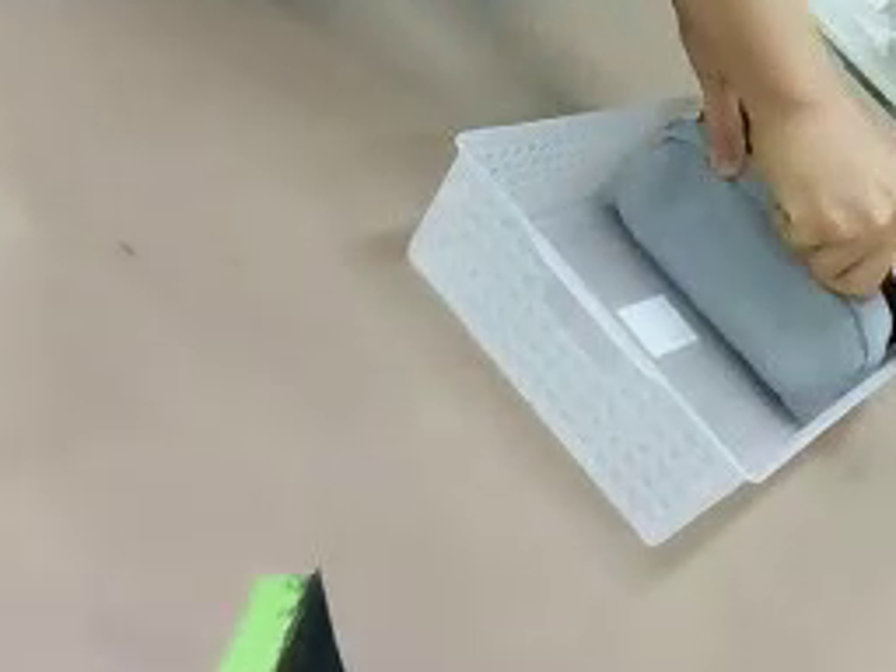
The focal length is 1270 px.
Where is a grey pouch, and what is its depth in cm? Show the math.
Position in the image: (729, 288)
Endpoints: (645, 148), (873, 376)
Span in pixels = sqrt((873 - 645)**2 + (376 - 148)**2) = 322 px
Physical span ~ 18.9 cm
Distance = focal length * physical span / span in pixels = 1270 * 18.9 / 322 = 74.5 cm
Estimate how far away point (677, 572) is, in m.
0.58
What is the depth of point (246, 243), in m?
0.57
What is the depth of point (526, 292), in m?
0.58
